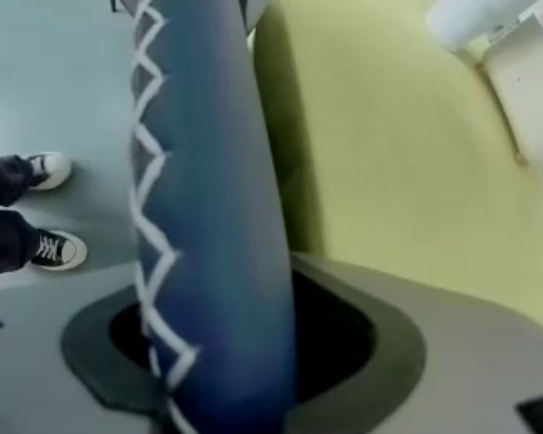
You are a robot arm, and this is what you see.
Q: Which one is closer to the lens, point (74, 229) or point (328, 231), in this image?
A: Point (328, 231).
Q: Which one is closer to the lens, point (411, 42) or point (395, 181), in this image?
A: Point (395, 181).
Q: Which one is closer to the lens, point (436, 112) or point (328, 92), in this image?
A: Point (328, 92).
